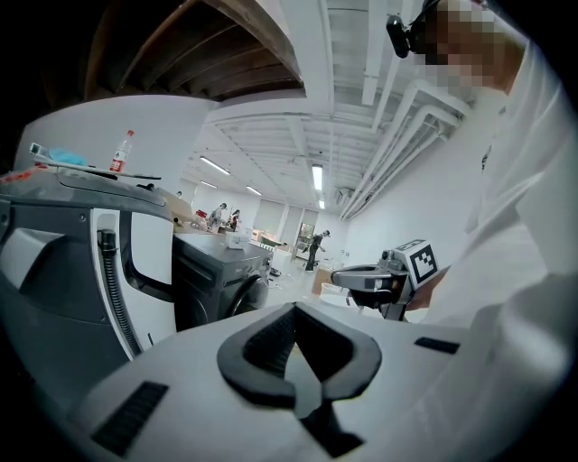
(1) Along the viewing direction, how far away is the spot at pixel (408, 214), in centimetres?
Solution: 133.0
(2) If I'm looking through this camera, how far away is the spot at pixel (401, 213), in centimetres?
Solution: 150.7
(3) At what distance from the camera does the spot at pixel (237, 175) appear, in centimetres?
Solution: 450.3
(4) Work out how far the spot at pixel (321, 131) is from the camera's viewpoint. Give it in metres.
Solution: 1.752
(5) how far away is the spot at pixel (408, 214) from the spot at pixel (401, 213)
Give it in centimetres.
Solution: 18.7
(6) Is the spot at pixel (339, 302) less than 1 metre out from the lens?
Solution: no
